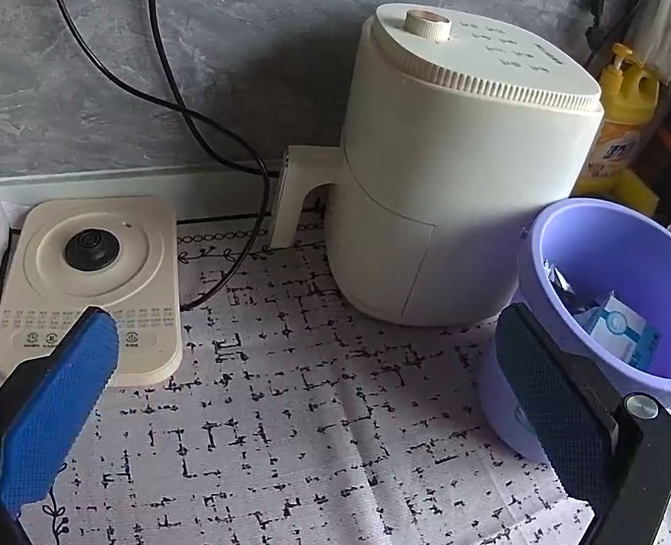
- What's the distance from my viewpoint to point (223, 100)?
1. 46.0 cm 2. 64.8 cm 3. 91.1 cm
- 1.
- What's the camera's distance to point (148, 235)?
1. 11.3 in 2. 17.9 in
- 2.
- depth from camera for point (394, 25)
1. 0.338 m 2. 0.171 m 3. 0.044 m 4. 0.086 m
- 1.
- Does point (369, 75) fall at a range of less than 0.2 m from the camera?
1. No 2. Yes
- 1.
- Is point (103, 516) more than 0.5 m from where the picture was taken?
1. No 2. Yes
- 1.
